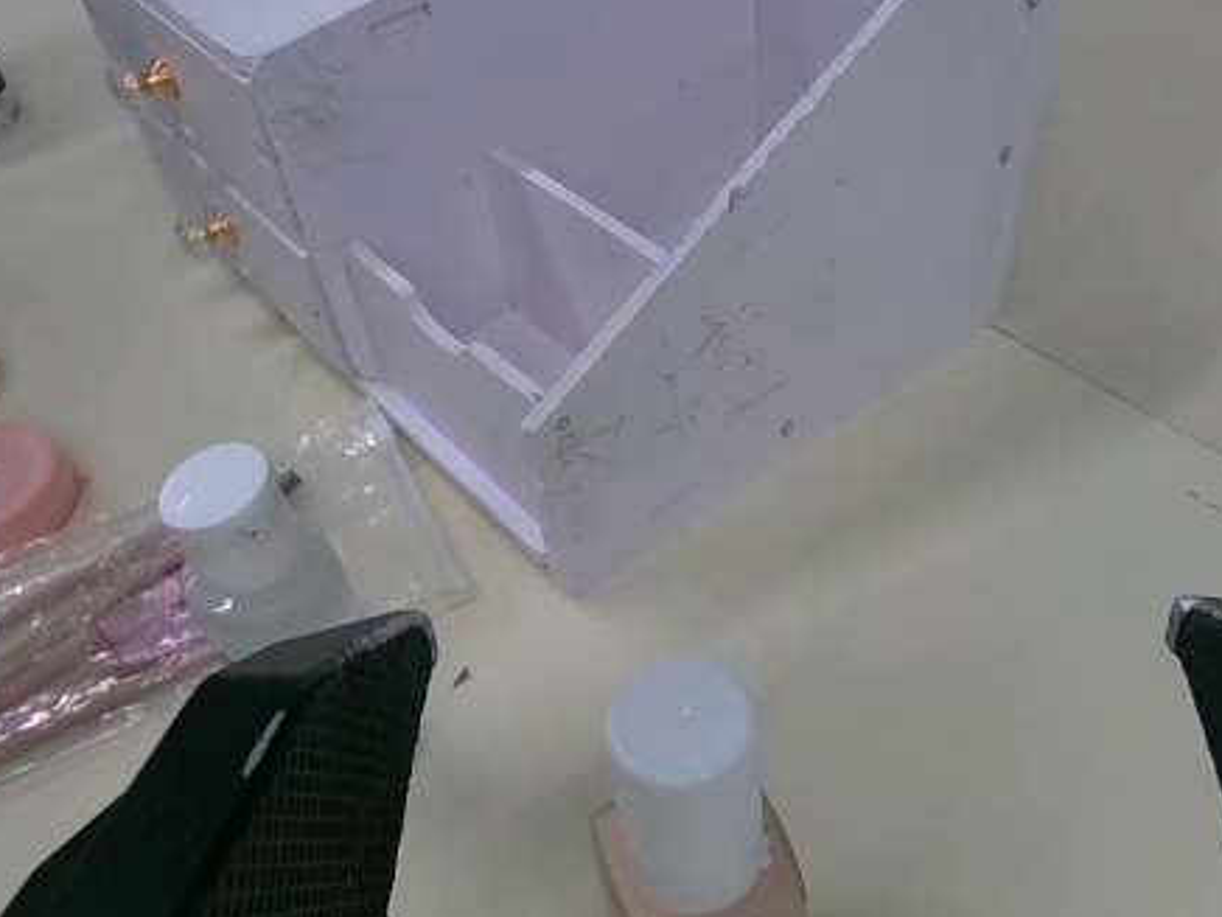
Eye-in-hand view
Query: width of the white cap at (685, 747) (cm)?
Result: 2.2
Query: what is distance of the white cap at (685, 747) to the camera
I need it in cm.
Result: 16.1
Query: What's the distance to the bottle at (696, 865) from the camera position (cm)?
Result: 17.3
